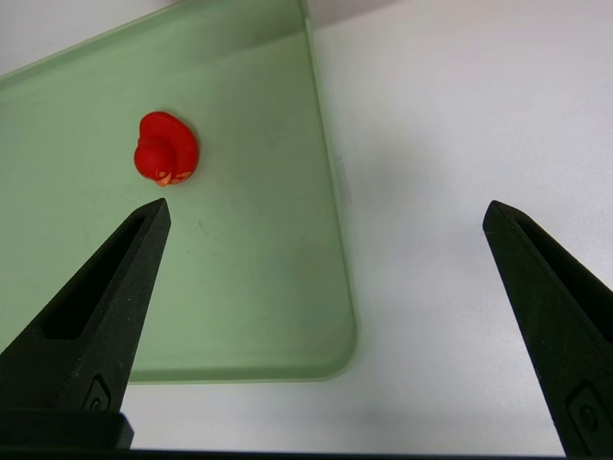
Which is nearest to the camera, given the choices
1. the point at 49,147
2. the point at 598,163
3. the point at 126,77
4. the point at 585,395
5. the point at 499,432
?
the point at 585,395

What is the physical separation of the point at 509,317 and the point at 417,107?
0.137 m

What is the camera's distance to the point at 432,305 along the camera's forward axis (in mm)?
261

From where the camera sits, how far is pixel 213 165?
29.9 cm

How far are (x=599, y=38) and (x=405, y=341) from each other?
0.661ft

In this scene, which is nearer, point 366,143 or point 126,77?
point 366,143

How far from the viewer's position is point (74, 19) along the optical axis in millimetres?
330

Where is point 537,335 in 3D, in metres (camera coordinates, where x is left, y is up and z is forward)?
(-0.048, -0.022, 0.088)

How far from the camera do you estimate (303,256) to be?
283mm

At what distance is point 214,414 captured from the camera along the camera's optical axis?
0.314 meters

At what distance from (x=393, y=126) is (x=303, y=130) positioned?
59 millimetres

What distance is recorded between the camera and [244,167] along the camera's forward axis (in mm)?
292

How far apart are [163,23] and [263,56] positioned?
3.43 inches

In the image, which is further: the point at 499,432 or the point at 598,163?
the point at 499,432

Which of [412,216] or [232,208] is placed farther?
[232,208]

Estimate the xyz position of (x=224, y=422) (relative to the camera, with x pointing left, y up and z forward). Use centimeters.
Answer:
(6.3, -14.7, 31.2)

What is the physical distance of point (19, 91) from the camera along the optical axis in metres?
0.352

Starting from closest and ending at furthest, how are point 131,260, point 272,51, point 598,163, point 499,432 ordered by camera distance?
point 131,260, point 598,163, point 499,432, point 272,51

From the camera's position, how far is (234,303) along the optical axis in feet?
0.989

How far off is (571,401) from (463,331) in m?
0.189

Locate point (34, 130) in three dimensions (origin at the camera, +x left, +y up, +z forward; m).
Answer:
(0.237, 0.087, 0.350)

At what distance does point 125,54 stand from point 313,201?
0.625 ft

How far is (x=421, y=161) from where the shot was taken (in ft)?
0.844
